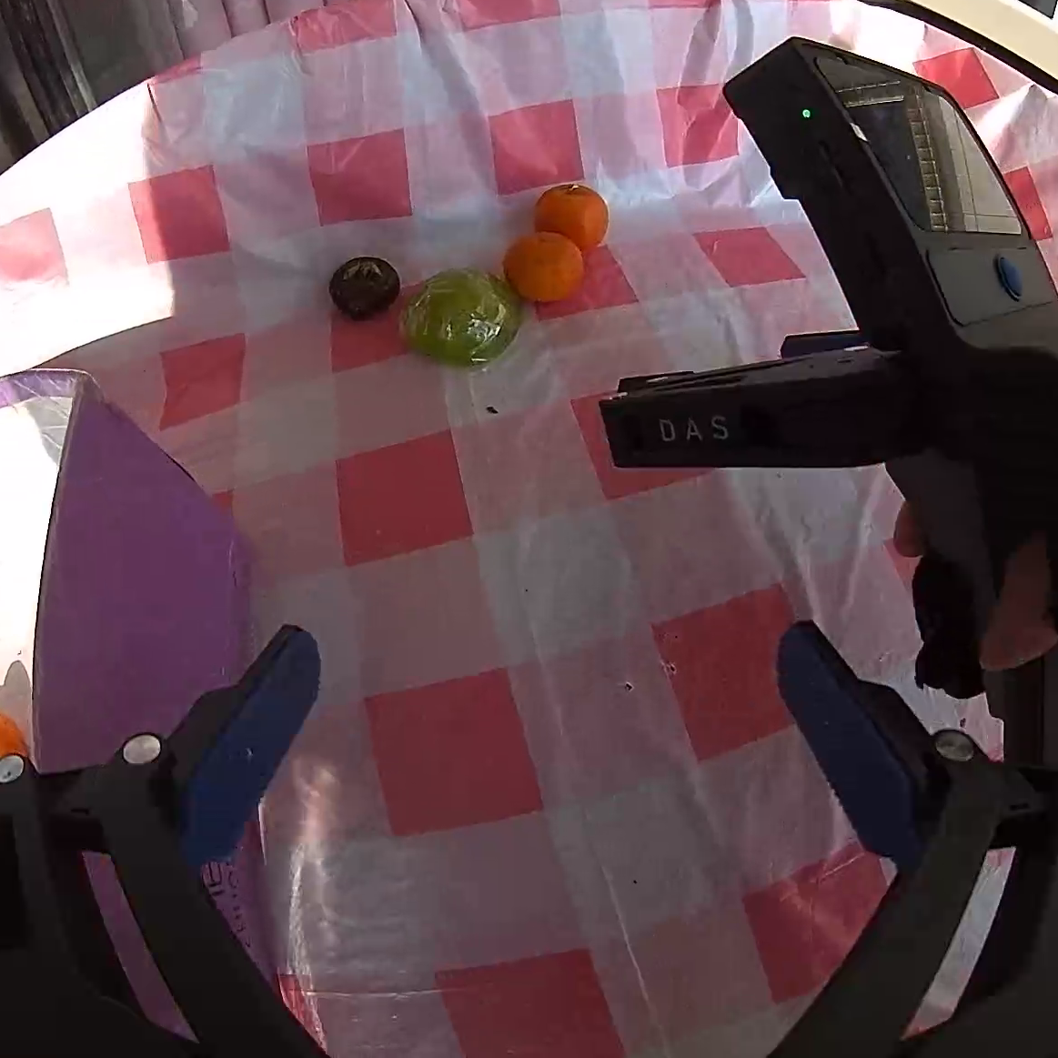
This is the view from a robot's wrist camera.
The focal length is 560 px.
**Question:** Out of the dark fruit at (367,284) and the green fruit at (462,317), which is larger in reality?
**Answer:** green fruit

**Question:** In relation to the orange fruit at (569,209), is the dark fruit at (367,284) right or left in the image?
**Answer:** left

